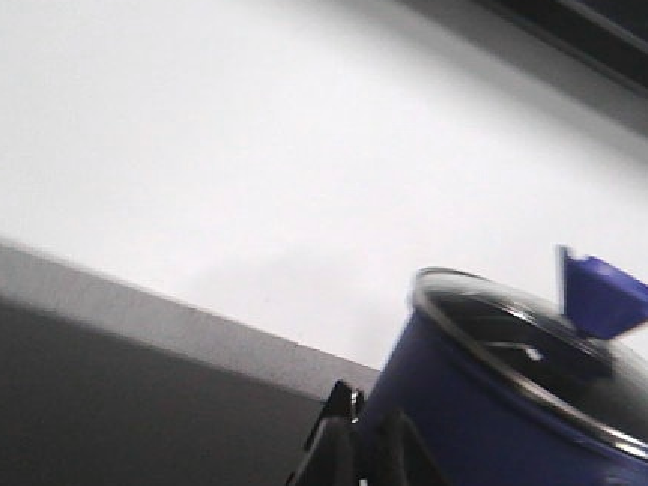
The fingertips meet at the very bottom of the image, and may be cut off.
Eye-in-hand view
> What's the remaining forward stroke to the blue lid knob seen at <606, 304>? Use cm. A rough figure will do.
about 21cm
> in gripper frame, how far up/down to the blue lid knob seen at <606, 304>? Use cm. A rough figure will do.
6cm down
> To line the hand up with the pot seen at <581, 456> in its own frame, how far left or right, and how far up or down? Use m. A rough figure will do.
0.09m to the right, then 0.10m down
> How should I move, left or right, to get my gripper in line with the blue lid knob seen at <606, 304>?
right
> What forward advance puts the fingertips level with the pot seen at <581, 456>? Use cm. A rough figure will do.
about 15cm
